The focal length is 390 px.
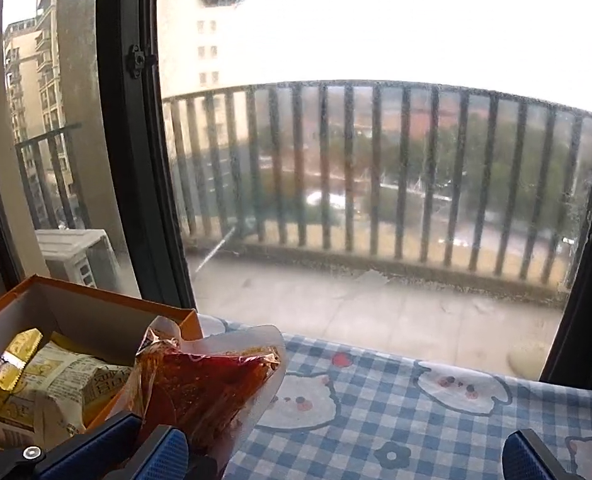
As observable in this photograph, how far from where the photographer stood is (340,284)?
25.55 inches

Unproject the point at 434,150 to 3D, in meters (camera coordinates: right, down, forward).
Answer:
(0.184, -0.129, 0.501)

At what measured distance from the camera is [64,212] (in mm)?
2315

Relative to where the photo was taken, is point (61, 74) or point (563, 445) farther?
point (61, 74)

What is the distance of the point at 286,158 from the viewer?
1.968ft

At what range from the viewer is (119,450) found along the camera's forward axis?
117mm

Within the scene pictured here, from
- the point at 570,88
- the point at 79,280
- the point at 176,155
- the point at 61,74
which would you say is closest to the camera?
the point at 570,88

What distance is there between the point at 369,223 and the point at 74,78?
2.299m

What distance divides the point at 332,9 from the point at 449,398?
51.4 centimetres

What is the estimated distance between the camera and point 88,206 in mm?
2452

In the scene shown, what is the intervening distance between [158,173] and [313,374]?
0.476m

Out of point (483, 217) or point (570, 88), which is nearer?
point (570, 88)

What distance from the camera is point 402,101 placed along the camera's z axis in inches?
19.43

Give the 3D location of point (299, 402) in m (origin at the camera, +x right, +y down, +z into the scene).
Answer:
(0.001, 0.157, 0.352)

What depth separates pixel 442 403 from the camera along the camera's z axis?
33.0 cm

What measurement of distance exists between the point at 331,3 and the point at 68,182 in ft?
8.031

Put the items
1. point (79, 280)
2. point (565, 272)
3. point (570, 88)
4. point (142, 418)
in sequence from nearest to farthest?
point (142, 418) < point (570, 88) < point (565, 272) < point (79, 280)

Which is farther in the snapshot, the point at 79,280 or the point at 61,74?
the point at 61,74

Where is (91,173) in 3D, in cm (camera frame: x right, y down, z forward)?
(-138.9, -51.4, 237.1)

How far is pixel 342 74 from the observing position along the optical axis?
512mm

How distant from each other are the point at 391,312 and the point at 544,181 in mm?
330

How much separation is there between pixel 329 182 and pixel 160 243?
1.117 ft

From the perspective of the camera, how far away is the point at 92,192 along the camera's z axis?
2428 millimetres
